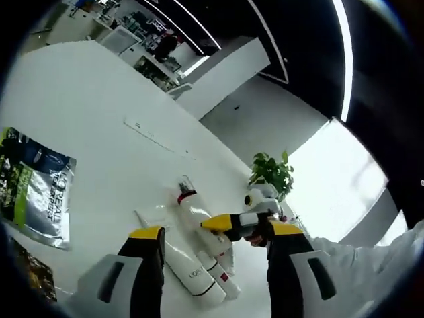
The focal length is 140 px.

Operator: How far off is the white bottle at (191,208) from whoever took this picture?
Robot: Approx. 24 cm.
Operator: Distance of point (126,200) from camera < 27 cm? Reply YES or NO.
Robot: YES.
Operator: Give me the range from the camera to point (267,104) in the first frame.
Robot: Approx. 299 cm.
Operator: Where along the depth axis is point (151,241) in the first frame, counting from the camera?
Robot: Approx. 8 cm.
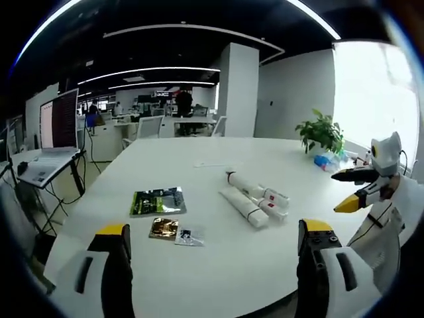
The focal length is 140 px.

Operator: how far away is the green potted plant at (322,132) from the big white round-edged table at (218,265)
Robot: Approx. 100 cm.
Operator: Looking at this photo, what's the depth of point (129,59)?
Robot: Approx. 299 cm.
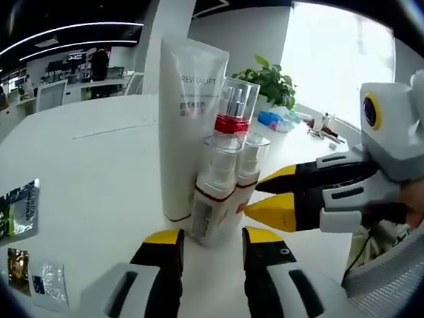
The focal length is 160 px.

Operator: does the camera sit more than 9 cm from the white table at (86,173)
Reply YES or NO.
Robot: YES.
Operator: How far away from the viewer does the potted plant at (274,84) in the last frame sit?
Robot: Approx. 72 cm.
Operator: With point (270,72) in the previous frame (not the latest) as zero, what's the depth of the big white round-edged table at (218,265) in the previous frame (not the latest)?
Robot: Approx. -298 cm.
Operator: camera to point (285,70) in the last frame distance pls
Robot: Approx. 194 cm.
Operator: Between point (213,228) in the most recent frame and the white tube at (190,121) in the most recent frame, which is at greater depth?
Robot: Point (213,228) in the most recent frame.
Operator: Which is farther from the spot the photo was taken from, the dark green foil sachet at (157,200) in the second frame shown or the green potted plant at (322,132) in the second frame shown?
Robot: The green potted plant.
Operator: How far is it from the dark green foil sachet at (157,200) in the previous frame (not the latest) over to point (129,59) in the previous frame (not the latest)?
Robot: Approx. 487 cm.
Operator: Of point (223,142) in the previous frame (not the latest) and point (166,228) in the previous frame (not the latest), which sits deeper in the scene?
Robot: Point (223,142) in the previous frame (not the latest).
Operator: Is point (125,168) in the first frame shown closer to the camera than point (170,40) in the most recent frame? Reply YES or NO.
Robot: NO.
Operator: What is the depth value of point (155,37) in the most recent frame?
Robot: Approx. 198 cm.
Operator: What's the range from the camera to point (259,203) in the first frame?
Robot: Approx. 28 cm.
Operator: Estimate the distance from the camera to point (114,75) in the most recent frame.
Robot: Approx. 271 cm.
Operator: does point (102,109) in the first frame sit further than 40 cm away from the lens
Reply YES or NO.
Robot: NO.
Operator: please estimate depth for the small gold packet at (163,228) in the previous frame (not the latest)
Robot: Approx. 29 cm.
